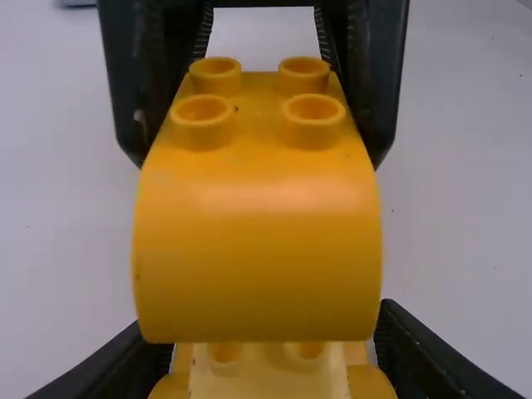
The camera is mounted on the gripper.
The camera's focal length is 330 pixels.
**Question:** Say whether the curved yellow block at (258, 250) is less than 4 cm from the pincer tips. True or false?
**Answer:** False

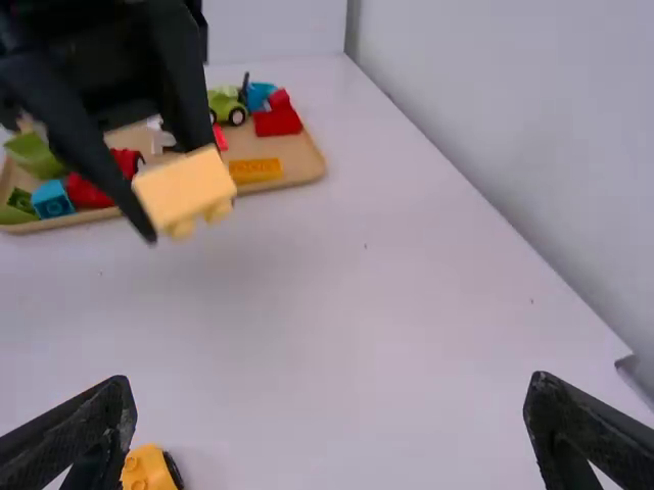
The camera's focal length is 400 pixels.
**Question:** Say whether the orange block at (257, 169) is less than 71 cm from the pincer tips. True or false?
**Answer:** True

